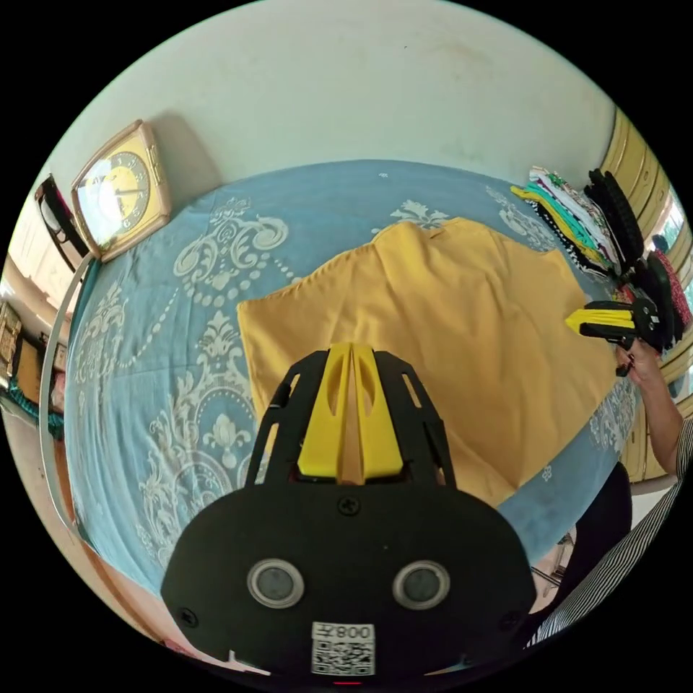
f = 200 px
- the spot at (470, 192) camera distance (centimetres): 49
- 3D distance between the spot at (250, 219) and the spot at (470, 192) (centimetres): 70
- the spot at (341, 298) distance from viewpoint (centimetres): 31
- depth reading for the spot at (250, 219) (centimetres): 40
